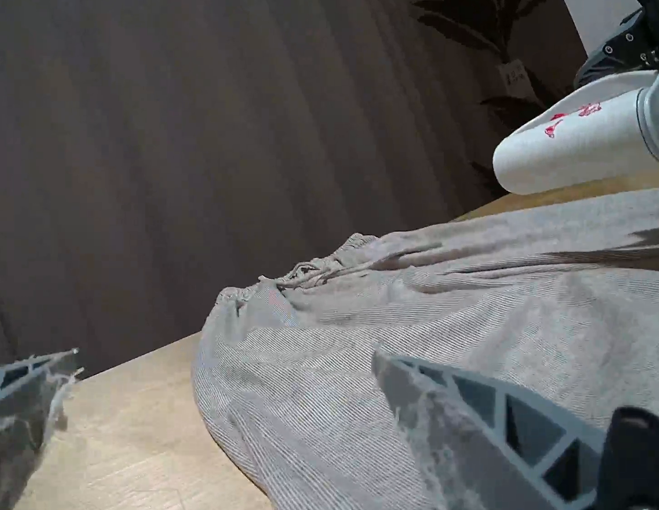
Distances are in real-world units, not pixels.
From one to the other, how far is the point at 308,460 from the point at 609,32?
1122 mm

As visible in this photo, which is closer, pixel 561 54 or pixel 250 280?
pixel 250 280

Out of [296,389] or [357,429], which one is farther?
[296,389]

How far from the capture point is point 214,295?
1194 millimetres

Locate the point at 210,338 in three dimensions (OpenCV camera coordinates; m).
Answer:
(-0.111, 0.082, 0.419)

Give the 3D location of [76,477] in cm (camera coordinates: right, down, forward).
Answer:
(-14.9, 13.9, 23.9)

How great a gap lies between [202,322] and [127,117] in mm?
601

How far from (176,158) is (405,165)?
764mm

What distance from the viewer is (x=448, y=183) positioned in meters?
1.611

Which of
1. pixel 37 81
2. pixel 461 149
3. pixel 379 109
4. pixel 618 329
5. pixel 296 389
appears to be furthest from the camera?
pixel 461 149

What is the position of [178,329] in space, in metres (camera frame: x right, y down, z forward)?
(-0.390, 0.202, 1.134)

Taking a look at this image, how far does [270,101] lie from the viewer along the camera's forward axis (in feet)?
4.296

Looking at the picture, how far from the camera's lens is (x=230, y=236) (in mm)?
1229

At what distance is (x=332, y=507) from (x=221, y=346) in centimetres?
22.5

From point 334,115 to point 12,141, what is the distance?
37.23 inches

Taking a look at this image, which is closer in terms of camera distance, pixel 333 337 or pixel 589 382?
pixel 589 382

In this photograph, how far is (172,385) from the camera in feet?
1.202

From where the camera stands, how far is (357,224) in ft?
4.666

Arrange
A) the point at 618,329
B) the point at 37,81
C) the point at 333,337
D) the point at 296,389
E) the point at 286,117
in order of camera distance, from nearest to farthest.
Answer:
the point at 618,329
the point at 296,389
the point at 333,337
the point at 37,81
the point at 286,117

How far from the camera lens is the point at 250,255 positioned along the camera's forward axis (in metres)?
1.254

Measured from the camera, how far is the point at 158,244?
1122mm

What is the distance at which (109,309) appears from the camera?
1.044 meters

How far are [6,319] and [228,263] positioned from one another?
23.25 inches
